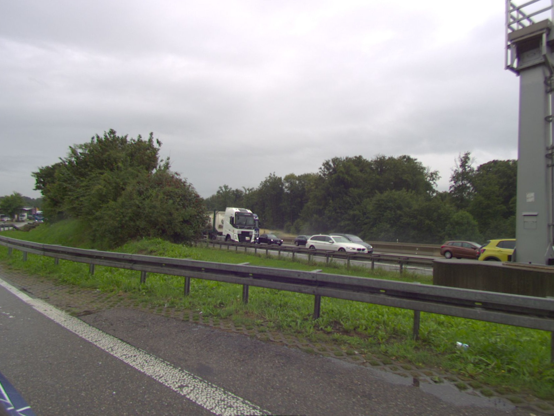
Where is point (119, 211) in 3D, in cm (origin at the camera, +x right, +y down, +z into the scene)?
(-566, 12, 1228)

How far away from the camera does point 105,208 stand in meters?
14.3

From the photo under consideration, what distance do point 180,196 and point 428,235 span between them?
72.5m

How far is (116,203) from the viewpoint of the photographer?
12611 mm

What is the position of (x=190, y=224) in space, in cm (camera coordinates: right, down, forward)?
(-349, 66, 1386)

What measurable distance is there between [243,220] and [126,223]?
24.4m

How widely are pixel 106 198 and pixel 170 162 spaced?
5728mm

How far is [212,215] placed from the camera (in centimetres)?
1488

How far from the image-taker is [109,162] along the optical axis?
15197 millimetres

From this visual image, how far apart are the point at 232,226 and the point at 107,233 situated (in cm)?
2291

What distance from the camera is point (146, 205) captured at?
1278 cm

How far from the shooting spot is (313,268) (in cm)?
1624

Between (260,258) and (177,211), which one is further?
(260,258)

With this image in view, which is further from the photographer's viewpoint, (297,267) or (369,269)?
(297,267)

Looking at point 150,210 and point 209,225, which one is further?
point 209,225

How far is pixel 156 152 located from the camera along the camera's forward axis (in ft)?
53.0

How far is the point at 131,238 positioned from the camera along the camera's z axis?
501 inches

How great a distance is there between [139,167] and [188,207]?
383 cm

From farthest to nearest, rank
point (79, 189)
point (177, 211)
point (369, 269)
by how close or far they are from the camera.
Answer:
point (79, 189), point (369, 269), point (177, 211)

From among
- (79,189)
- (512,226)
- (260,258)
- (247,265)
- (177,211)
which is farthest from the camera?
(512,226)

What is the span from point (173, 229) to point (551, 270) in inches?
434

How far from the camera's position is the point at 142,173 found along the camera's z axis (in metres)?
15.0

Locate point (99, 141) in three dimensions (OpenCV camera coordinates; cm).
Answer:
(-971, -349, 1860)
